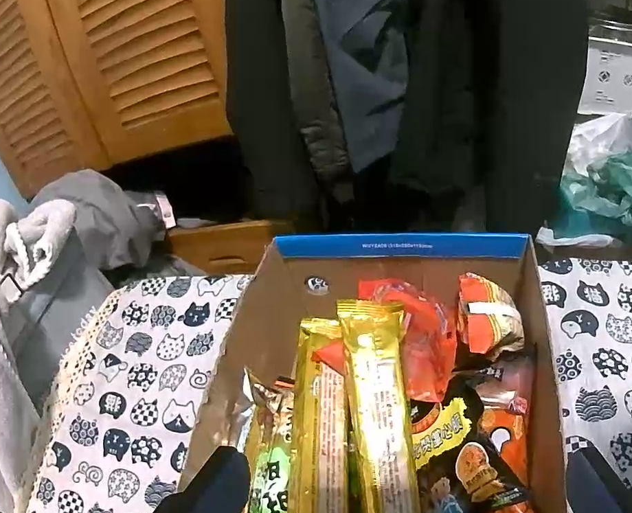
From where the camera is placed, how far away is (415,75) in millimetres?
569

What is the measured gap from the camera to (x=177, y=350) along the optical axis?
1.521 feet

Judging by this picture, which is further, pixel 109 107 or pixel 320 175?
pixel 109 107

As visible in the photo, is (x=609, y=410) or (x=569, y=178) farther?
(x=569, y=178)

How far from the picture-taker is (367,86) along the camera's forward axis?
0.578 meters

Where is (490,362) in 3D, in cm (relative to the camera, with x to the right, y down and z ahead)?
(12.6, 7.5, 27.9)

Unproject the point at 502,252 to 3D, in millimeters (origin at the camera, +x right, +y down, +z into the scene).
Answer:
(150, -7, 320)

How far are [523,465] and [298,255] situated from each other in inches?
10.07

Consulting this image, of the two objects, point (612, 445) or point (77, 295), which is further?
point (77, 295)

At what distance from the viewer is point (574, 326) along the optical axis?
33.5 cm

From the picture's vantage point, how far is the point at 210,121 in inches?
28.56

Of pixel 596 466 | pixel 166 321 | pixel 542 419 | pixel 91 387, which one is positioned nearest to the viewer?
pixel 596 466

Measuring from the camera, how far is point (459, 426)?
0.220 m

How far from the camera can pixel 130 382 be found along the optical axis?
1.459 ft

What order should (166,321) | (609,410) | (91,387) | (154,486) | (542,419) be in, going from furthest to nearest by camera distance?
(166,321), (91,387), (154,486), (609,410), (542,419)

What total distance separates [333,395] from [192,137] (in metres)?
0.632

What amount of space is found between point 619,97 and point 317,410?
0.776 meters

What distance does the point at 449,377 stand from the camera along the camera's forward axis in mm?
253

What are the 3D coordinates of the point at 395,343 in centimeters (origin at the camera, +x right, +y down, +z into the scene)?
(4.7, 5.1, 24.3)

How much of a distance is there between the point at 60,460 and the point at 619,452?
558 millimetres

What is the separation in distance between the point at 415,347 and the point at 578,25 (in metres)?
0.449

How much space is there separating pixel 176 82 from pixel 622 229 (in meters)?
0.745

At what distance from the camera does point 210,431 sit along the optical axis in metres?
0.260
